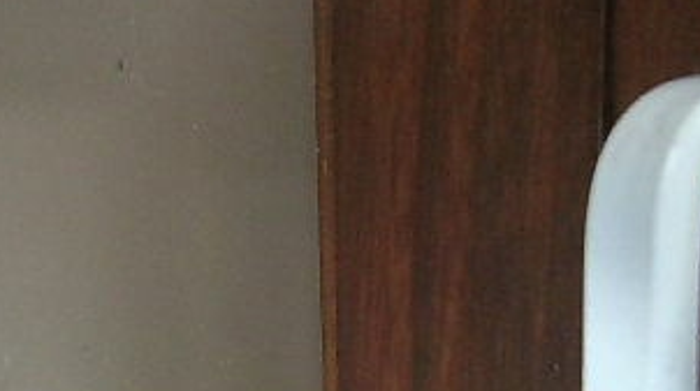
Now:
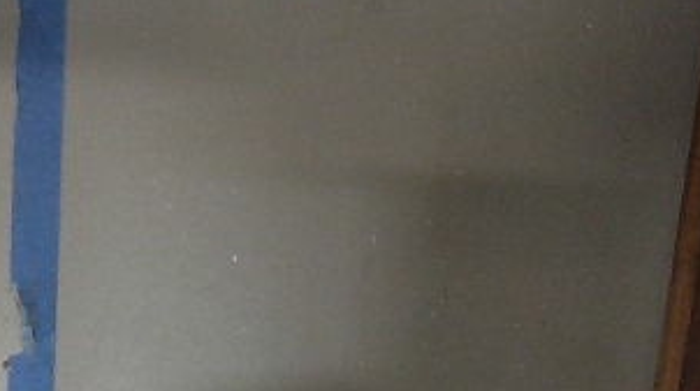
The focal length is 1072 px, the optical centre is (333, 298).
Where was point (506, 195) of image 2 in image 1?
[139, 299]
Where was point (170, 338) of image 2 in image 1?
out of view
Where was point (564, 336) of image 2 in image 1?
out of view
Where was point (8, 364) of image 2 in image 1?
out of view
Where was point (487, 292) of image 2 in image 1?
out of view
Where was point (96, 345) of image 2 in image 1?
out of view
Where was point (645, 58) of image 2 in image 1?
[258, 151]
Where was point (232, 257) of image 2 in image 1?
out of view
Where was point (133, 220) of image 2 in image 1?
out of view
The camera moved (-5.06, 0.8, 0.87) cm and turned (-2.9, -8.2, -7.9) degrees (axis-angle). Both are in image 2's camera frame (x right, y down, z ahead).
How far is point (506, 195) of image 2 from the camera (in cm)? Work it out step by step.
Same point in image 1: (139, 299)
Lens distortion: small
Without the rotation = (139, 299) rotated by (2.9, 8.2, 7.9) degrees = (299, 229)
Disparity in x = 299 - 506 = -207 px
Pixels from centre = 299 - 333 = -34 px
Depth = (focal length × move right - pixels from centre × move ahead) / disparity = (1072 × (-5.06) - (-34) × 0.87) / (-207) = (-5424.32 - (-29.58)) / (-207) = -5394.74 / (-207) = 26.1 cm
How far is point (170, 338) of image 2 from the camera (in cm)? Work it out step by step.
Same point in image 1: out of view, so can't triangulate
Estimated depth ≈ 24.6 cm
